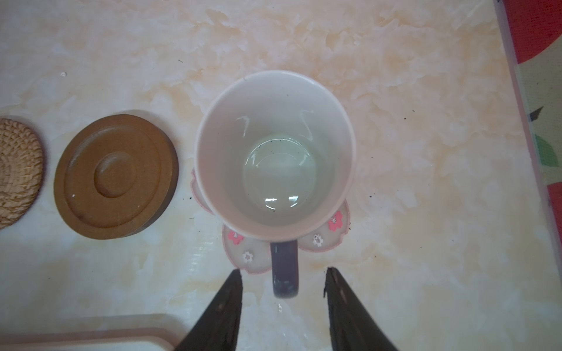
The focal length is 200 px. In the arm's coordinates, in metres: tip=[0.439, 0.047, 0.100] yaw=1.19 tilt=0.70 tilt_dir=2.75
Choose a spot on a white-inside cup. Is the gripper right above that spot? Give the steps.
White-inside cup: pixel (262, 105)
Spot straight below the gripper: (282, 276)
Offset right in the image ≈ -0.014 m
Offset up in the image ≈ 0.097 m
Image right, in the arm's axes = (cos(yaw), sin(yaw)) = (cos(1.19), sin(1.19)) = (0.372, 0.928)
Image up, in the arm's axes = (-sin(yaw), cos(yaw)) = (-0.928, 0.372)
Move = offset right * image right + offset up * image up = -0.014 * (0.372, 0.928) + 0.097 * (-0.928, 0.372) = (-0.095, 0.023) m
Goal = tip + move = (0.439, 0.047) + (-0.095, 0.023) = (0.344, 0.070) m
Distance to move = sqrt((-0.095)^2 + 0.023^2) = 0.098 m
Lined up (within 0.02 m)? 0.098 >= 0.02, so no
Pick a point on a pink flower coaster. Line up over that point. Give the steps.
Pink flower coaster: pixel (248, 254)
Spot straight below the gripper: (282, 276)
Offset right in the image ≈ -0.030 m
Offset up in the image ≈ 0.000 m
Image right, in the arm's axes = (cos(yaw), sin(yaw)) = (cos(1.19), sin(1.19)) = (0.372, 0.928)
Image up, in the arm's axes = (-sin(yaw), cos(yaw)) = (-0.928, 0.372)
Move = offset right * image right + offset up * image up = -0.030 * (0.372, 0.928) + 0.000 * (-0.928, 0.372) = (-0.011, -0.028) m
Goal = tip + move = (0.439, 0.047) + (-0.011, -0.028) = (0.428, 0.019) m
Distance to move = sqrt((-0.011)^2 + (-0.028)^2) = 0.030 m
Lined up to begin with (within 0.02 m)? 0.030 >= 0.02, so no
